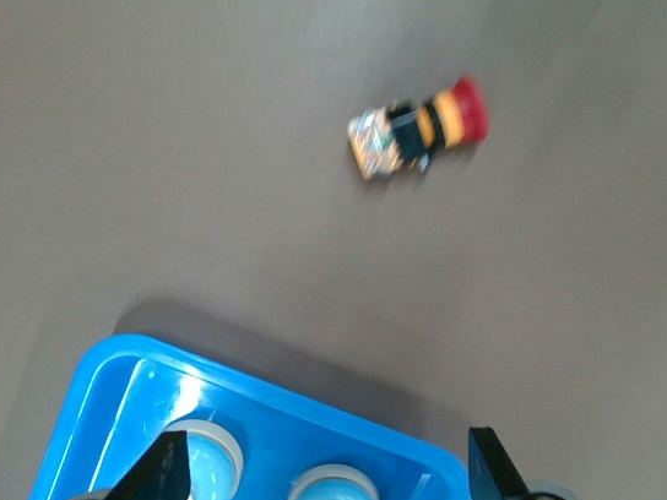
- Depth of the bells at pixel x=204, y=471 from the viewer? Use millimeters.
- 280 mm.
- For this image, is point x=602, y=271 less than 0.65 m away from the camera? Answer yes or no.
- Yes
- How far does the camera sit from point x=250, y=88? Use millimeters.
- I'd estimate 289 mm.
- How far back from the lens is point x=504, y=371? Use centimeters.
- 31.2 cm.
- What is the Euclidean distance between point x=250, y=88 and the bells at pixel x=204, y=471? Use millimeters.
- ~229 mm
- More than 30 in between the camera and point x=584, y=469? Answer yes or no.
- No
